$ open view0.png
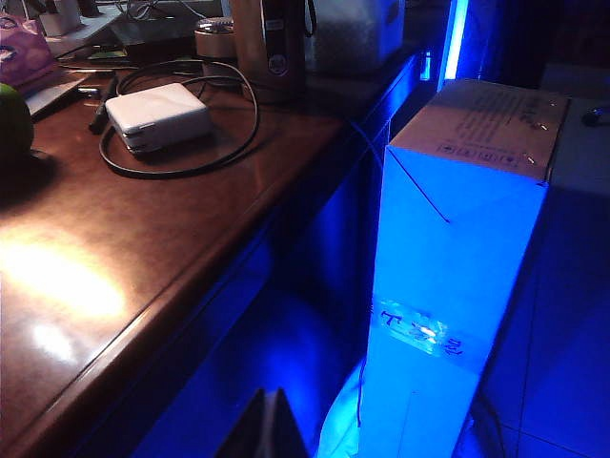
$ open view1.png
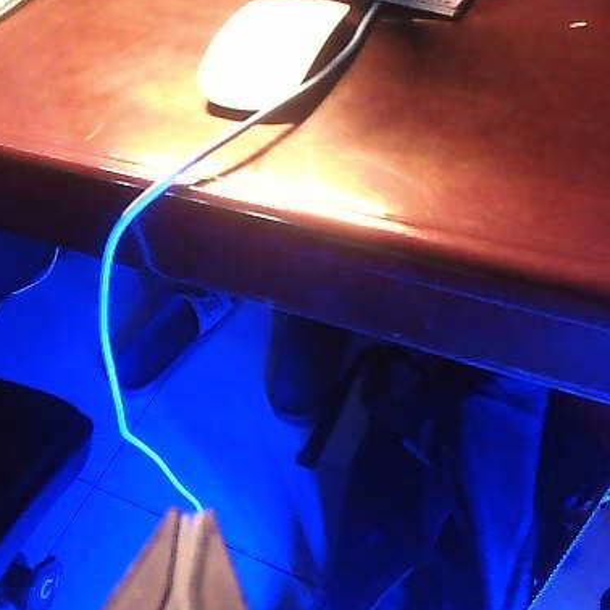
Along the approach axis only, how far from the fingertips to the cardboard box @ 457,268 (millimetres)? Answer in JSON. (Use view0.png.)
{"estimate_mm": 225}
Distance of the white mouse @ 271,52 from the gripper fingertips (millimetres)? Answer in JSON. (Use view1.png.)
{"estimate_mm": 317}
